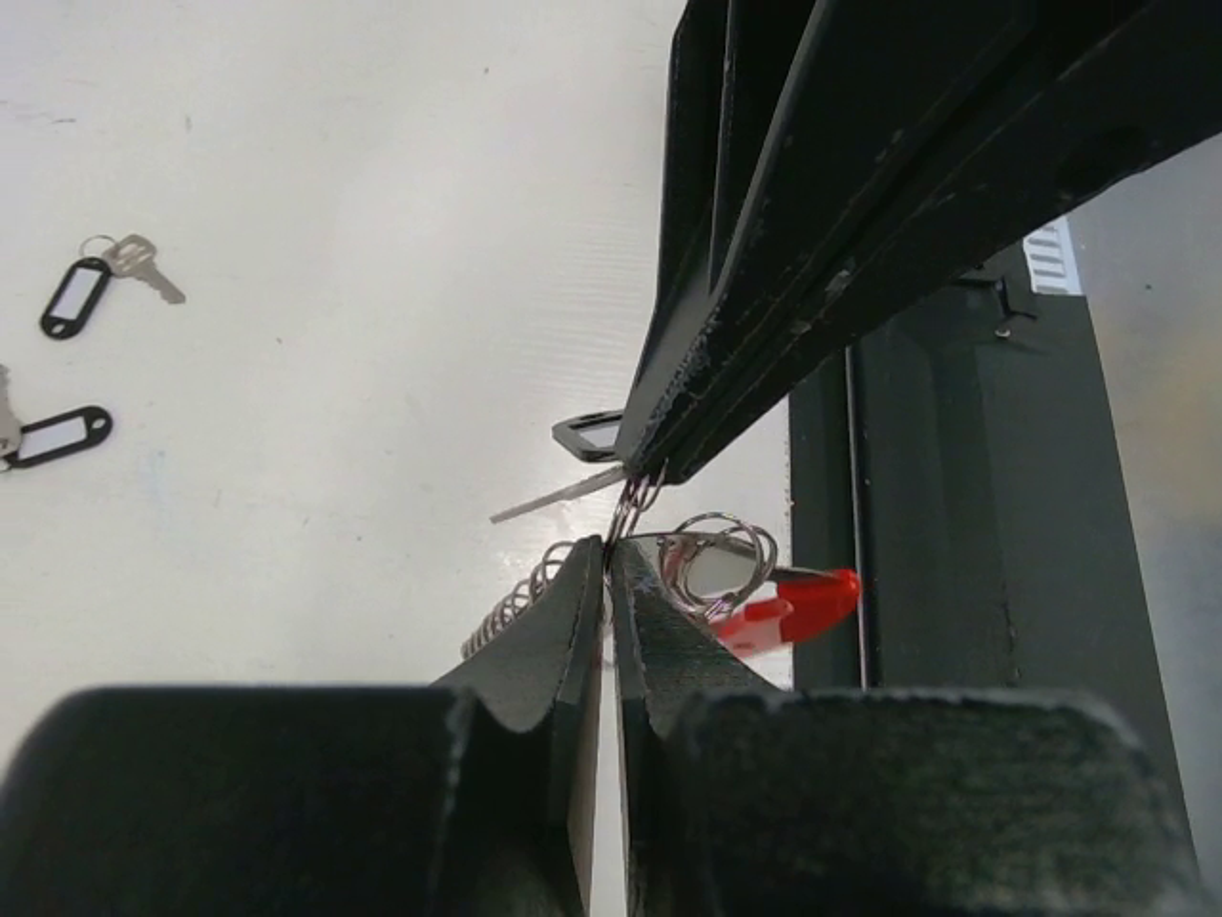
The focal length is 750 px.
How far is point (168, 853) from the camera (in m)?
0.030
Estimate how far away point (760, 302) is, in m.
0.104
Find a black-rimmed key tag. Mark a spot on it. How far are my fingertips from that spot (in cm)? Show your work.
Where the fingertips would meet: at (606, 556), depth: about 14.9 cm
Black-rimmed key tag: at (65, 316), depth: about 37.1 cm
Forward = object depth - fingertip depth = 37.1 - 14.9 = 22.2 cm
Right of the fingertips: about -27.3 cm
Down from the fingertips: about -9.4 cm
Straight-line distance = sqrt(forward^2 + right^2 + down^2) = sqrt(22.2^2 + (-27.3)^2 + (-9.4)^2) = 36.4 cm
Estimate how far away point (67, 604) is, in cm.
32.2
